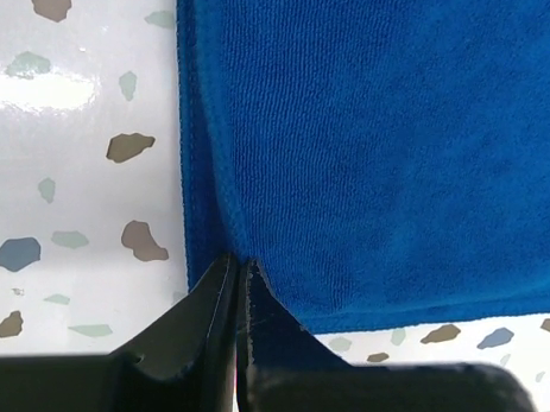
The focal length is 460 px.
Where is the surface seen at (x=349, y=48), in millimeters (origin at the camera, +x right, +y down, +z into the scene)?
(22, -47, 137)

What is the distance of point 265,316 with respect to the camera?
9.5cm

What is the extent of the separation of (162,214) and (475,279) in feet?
0.417

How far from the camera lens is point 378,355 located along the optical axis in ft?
0.704

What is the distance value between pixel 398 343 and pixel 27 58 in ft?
0.608

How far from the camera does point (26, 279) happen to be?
0.518 feet

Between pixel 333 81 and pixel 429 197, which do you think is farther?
pixel 429 197

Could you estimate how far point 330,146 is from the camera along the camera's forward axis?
15.1cm

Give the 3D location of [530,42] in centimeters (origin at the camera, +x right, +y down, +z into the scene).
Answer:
(8.2, -5.3, 14.7)

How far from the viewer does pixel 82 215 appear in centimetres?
15.1

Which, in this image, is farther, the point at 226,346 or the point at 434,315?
the point at 434,315

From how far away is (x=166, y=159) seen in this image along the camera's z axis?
147 millimetres

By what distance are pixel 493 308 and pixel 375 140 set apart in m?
0.108

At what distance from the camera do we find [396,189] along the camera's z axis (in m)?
0.164

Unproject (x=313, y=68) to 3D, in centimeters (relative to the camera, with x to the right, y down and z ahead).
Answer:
(1.1, -4.1, 13.8)

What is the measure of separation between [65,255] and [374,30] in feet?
0.407

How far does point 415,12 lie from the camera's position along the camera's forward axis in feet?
0.443

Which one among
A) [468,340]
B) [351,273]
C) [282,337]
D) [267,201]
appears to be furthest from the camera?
[468,340]

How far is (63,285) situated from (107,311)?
0.063ft

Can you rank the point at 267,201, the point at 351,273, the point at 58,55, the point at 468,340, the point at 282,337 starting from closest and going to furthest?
the point at 282,337 < the point at 58,55 < the point at 267,201 < the point at 351,273 < the point at 468,340

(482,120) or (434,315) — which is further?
(434,315)

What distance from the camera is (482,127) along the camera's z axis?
158mm

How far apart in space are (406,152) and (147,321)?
0.374ft
